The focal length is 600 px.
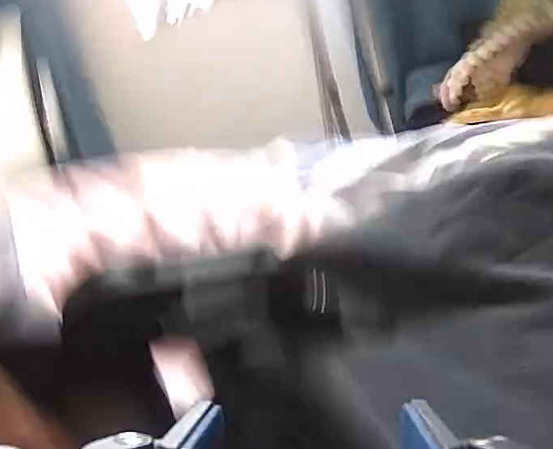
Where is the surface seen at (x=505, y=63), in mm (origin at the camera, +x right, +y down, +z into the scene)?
(481, -351, 1191)

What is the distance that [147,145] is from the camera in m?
2.014

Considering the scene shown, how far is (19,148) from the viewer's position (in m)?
1.388

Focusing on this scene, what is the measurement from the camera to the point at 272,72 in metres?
1.759

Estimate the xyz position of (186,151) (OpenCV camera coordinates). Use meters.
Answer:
(-0.296, -0.243, 1.969)

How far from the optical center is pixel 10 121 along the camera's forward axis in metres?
1.356

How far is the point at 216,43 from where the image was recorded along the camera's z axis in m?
1.787

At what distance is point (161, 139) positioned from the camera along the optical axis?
1987 millimetres

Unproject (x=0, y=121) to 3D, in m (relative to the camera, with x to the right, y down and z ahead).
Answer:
(-0.660, -0.255, 1.327)

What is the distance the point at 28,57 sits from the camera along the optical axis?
6.002 feet

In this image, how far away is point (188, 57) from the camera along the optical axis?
1.839 metres

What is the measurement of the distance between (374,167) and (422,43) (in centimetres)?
111.4

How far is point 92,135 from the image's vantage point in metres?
2.036
